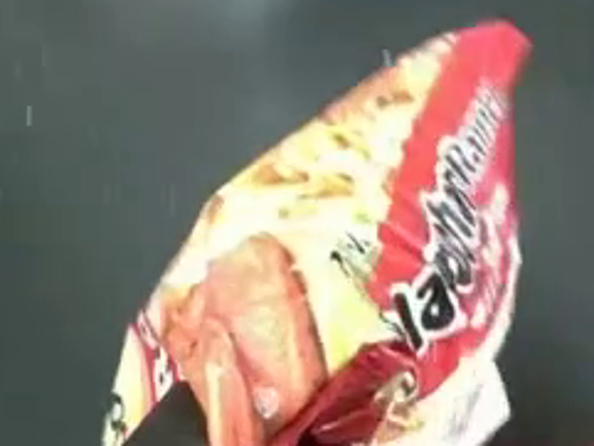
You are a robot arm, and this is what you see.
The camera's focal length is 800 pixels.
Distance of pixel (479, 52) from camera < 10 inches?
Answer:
yes
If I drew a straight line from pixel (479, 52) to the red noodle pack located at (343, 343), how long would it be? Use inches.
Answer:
~2.9 inches
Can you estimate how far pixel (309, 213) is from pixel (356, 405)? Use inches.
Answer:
~1.0 inches
